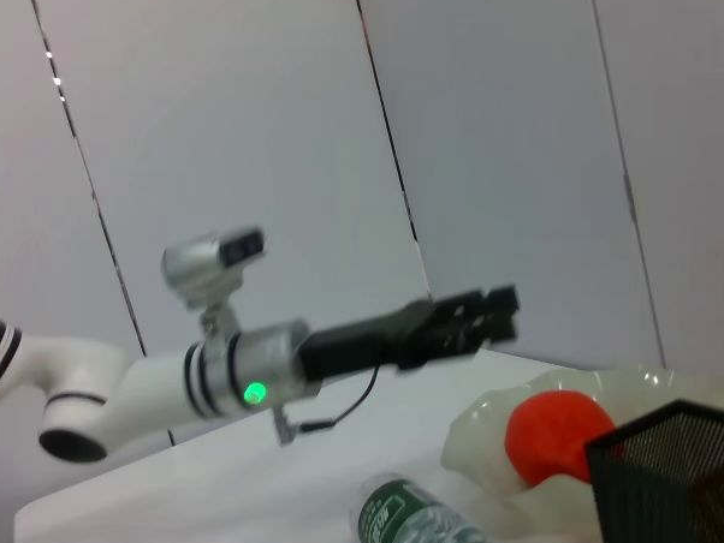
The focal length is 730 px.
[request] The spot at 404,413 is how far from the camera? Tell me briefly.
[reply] The spot at 404,413 sits 83.6 centimetres from the camera.
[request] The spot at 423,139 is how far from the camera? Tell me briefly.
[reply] The spot at 423,139 sits 96.8 centimetres from the camera.
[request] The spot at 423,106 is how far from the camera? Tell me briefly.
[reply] The spot at 423,106 sits 94.3 centimetres from the camera.
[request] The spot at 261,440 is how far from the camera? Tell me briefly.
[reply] The spot at 261,440 sits 87.2 centimetres from the camera.
